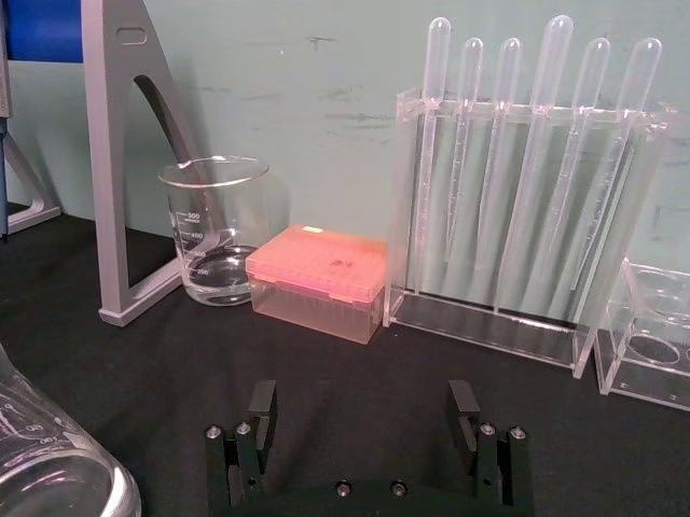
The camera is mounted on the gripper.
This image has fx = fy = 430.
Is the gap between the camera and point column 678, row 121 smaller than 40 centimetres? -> yes
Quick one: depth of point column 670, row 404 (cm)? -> 28.2 centimetres
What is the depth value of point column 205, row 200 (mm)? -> 337 millimetres
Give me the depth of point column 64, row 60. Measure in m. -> 0.324 metres
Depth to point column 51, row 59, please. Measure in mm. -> 329 millimetres
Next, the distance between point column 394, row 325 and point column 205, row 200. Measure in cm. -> 18.7 centimetres
